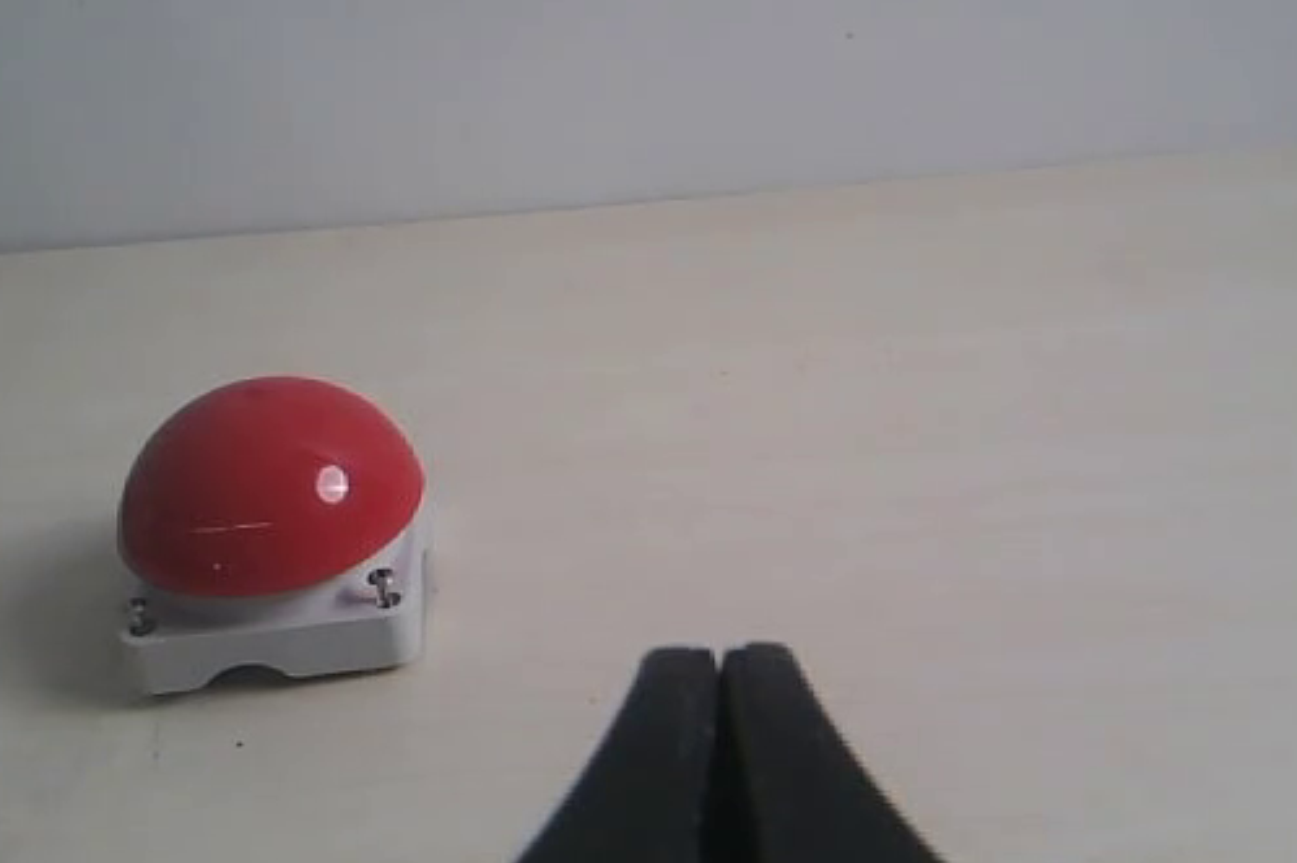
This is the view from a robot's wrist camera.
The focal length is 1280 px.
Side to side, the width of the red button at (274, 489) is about 9.0cm.
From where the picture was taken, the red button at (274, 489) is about 36.0cm away.
